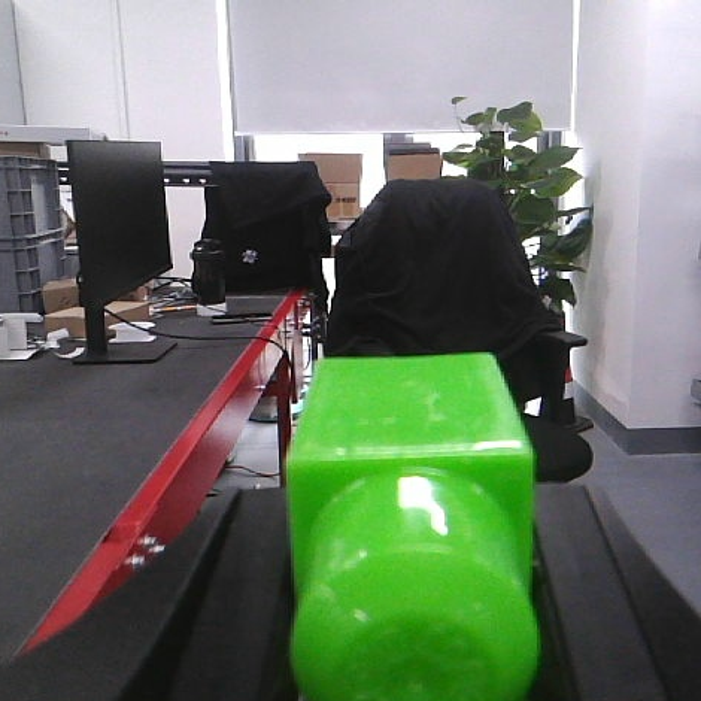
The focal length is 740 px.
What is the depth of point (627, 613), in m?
0.082
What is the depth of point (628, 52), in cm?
281.4
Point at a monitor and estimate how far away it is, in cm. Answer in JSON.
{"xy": [115, 178], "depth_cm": 148.1}
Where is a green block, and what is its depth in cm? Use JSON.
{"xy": [410, 458], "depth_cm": 9.0}
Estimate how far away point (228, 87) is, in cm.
343.2
